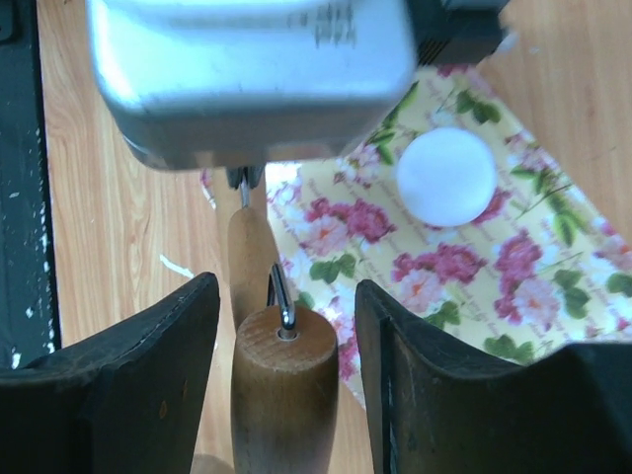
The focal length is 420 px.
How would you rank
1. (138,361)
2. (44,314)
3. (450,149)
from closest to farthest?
1. (138,361)
2. (450,149)
3. (44,314)

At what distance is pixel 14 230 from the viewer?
1.191ft

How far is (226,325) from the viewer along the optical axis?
33.9 centimetres

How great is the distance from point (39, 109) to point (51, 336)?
20.2cm

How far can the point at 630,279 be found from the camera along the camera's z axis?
0.999 ft

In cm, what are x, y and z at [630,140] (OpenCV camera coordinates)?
(22.9, -7.0, 31.3)

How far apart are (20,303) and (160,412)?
35.4 centimetres

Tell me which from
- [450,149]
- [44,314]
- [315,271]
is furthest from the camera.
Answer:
[44,314]

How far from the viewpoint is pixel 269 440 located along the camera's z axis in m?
0.112

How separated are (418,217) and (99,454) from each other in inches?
10.70

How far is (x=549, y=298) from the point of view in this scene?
31.4cm

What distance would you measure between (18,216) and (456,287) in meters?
0.375

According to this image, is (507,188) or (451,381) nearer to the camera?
(451,381)

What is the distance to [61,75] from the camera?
0.364 m

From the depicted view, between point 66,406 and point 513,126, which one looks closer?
point 66,406

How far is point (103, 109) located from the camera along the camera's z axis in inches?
14.12

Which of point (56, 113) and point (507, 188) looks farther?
point (56, 113)

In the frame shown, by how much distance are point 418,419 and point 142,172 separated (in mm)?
332

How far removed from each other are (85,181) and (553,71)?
38.7cm

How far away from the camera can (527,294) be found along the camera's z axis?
315 mm

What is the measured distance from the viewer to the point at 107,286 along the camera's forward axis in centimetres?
35.2

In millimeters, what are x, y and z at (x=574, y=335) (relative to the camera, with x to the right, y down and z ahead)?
(187, 71, 311)

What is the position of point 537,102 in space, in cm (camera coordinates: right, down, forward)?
(16.6, -10.1, 32.1)
